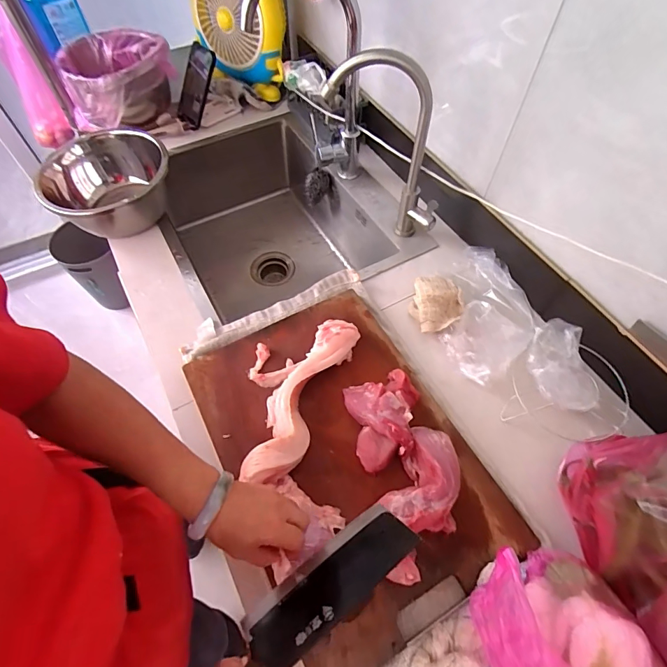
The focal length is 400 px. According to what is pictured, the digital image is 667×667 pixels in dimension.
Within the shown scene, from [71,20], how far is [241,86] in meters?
0.487

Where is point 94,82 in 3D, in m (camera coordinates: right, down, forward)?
(-0.530, -0.558, 0.894)

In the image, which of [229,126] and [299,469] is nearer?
[299,469]

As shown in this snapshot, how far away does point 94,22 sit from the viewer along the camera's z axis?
1.348 m

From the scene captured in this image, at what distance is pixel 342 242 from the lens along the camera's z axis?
3.370ft

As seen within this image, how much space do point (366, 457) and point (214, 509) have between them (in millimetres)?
204

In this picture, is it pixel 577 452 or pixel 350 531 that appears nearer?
pixel 350 531

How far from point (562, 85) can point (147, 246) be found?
72.9cm

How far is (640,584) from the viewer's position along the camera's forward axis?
0.406 meters

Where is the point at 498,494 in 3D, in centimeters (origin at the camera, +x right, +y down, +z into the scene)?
(21.2, 20.7, 51.6)

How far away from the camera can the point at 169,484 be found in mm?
379

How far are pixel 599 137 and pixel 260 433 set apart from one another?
1.872ft

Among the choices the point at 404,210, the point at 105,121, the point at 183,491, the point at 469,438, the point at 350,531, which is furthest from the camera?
the point at 105,121

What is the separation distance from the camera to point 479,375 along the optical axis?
1.930 feet

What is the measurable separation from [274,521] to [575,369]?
1.482ft

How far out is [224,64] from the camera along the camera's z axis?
104.4cm

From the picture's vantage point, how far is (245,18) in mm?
650

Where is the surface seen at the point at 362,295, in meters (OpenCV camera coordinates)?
(0.051, -0.067, 0.703)

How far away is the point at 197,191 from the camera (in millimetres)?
1256

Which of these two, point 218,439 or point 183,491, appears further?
point 218,439

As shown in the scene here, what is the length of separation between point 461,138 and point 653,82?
29.4 centimetres

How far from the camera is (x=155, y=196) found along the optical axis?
807 millimetres

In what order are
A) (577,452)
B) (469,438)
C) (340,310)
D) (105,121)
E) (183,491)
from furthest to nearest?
(105,121) > (340,310) > (469,438) > (577,452) > (183,491)
